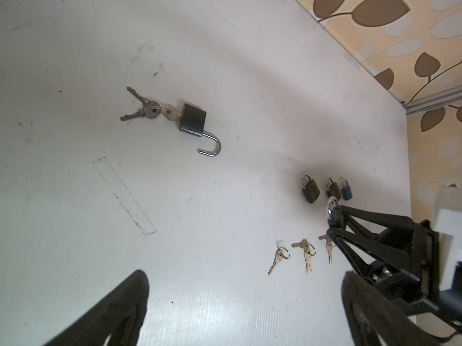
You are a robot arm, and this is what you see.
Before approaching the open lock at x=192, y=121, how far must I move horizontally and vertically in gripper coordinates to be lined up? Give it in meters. left: 0.063 m / up: 0.033 m
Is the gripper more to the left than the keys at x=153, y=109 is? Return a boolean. false
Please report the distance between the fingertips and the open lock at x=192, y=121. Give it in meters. 0.194 m
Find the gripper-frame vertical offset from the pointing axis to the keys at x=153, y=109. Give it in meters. up: 0.048 m
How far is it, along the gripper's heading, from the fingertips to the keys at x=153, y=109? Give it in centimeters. 17.2 cm
